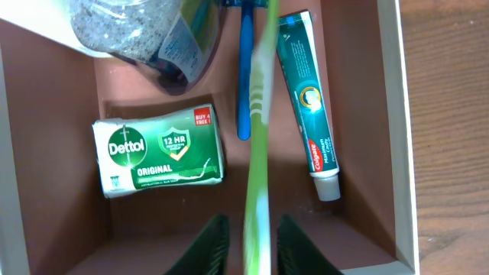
(1) A curtain is lowered over the photo from its top edge. Which of the green Dettol soap packet at (x=160, y=151) or the tube at (x=296, y=49) gets covered first?
Solution: the tube
(2) Suppose another picture is butted against this photo's right edge. Is the green Dettol soap packet at (x=160, y=151) nearer that shared border than the opposite edge?
Solution: no
(3) Counting pixel rows from the top of the image, which of the tube at (x=296, y=49) or the green Dettol soap packet at (x=160, y=151) has the higher row index?
Solution: the green Dettol soap packet
(4) If the camera were level and pointing due south, would the green Dettol soap packet at (x=160, y=151) be toward the east or west?
Solution: east
